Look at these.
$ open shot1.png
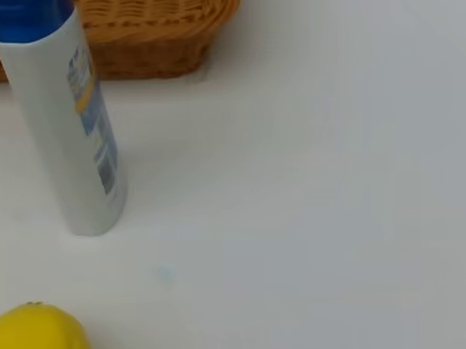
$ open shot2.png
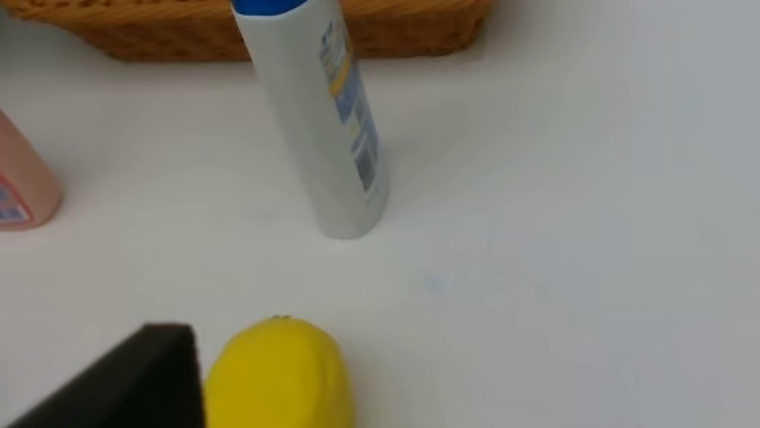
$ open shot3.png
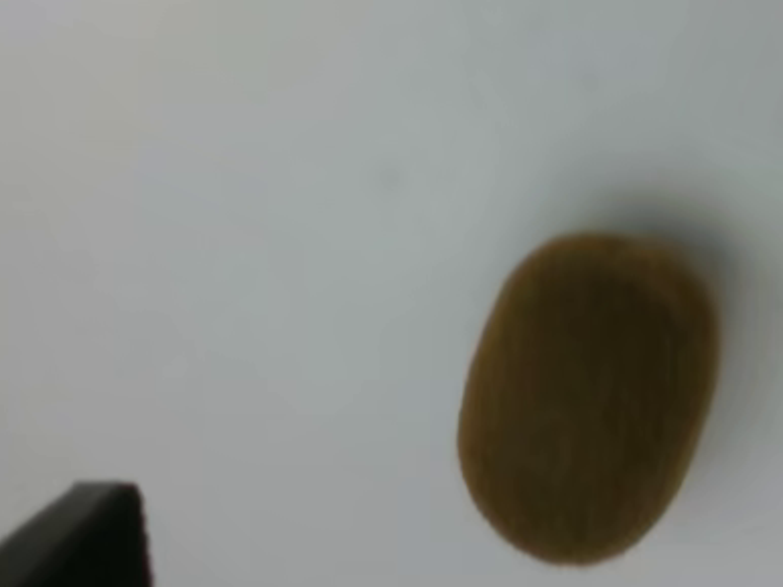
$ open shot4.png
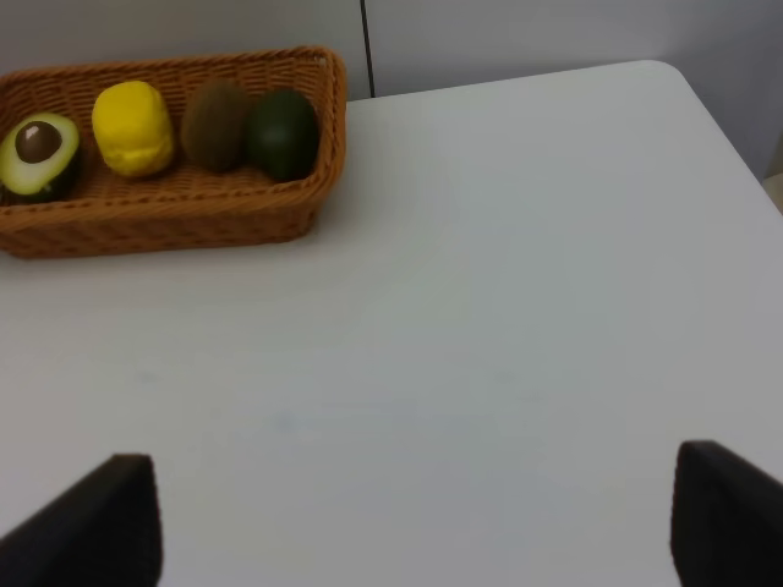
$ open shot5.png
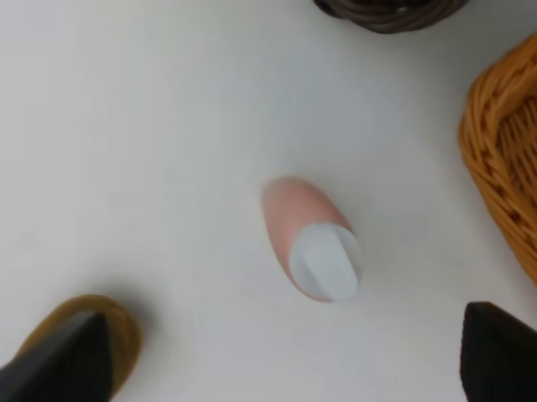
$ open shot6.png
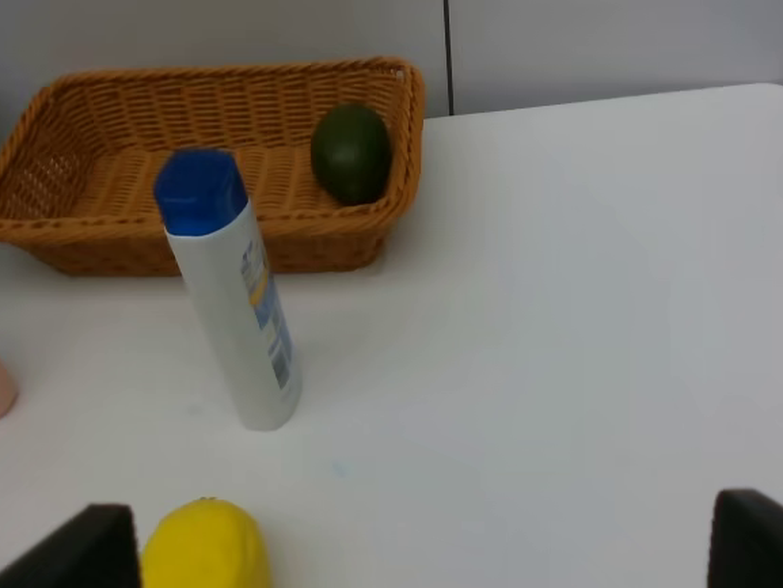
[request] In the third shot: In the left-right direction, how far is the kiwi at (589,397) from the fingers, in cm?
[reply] 0.9 cm to the right
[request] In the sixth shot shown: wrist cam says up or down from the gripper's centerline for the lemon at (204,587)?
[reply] down
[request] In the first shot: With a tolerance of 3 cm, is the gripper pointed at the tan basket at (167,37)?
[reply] nope
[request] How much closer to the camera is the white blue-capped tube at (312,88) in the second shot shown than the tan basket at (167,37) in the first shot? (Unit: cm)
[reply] 10.3 cm
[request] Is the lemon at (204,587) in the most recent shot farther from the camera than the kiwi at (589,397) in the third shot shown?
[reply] yep
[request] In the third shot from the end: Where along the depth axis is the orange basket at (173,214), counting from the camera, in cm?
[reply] around 49.1 cm
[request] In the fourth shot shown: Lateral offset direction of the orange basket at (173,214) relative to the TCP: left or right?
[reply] left
